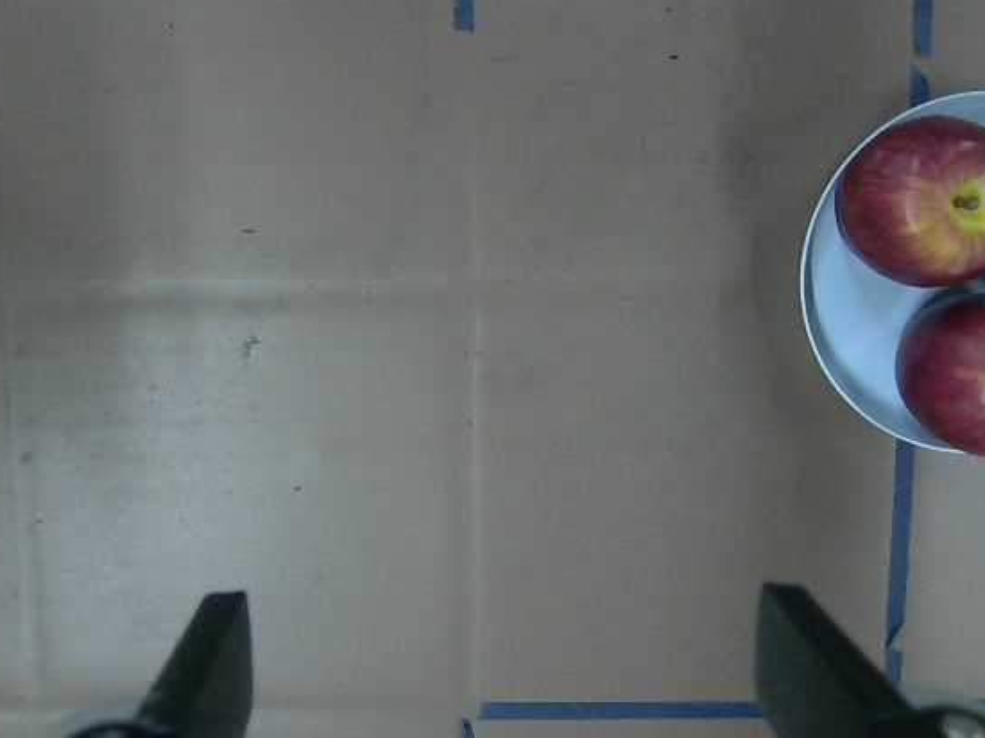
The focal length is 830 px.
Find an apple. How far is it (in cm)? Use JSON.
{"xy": [921, 196], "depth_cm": 35.9}
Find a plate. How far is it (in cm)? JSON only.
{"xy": [856, 312], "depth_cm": 42.5}
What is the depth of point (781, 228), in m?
0.431
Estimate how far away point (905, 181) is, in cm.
36.0
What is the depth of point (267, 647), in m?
0.461
